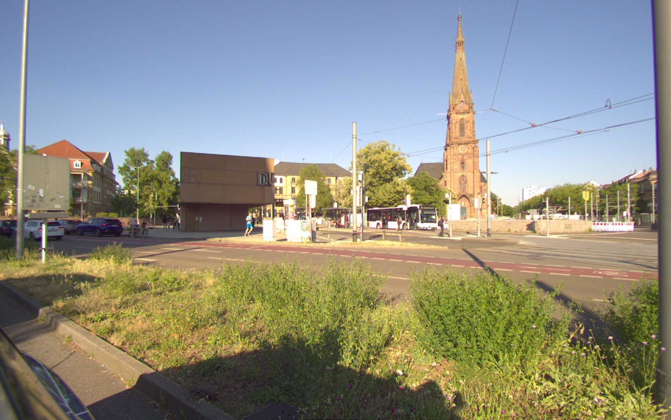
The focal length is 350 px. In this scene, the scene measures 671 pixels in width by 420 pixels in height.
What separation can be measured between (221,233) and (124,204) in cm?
1666

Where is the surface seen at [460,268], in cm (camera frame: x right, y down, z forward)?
(385, 172, 1028)

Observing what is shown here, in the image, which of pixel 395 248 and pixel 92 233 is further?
pixel 92 233

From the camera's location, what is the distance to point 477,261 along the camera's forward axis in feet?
40.1

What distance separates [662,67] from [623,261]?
43.3ft

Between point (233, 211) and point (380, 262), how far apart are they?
29692mm

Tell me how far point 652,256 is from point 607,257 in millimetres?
2606

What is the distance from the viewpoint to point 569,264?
37.8ft

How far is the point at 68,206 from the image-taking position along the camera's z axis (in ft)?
35.8

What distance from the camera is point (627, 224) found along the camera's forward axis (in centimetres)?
4083

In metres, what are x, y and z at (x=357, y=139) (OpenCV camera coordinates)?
(1.68, -4.10, 21.36)

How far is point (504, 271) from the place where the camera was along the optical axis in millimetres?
9901

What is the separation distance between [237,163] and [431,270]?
93.7 feet

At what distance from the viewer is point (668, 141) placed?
2.42 m

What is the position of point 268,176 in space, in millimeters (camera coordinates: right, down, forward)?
(-6430, -3312, 36486)

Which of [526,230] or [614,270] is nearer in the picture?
[614,270]

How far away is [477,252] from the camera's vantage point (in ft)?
51.8

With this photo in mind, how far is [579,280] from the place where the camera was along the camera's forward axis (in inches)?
338

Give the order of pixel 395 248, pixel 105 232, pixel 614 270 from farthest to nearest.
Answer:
pixel 105 232 > pixel 395 248 > pixel 614 270

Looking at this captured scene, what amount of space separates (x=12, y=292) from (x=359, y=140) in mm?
17838

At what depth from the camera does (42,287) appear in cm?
711

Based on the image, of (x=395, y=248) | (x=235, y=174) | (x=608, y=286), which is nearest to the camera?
(x=608, y=286)

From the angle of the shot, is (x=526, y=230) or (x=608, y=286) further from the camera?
(x=526, y=230)
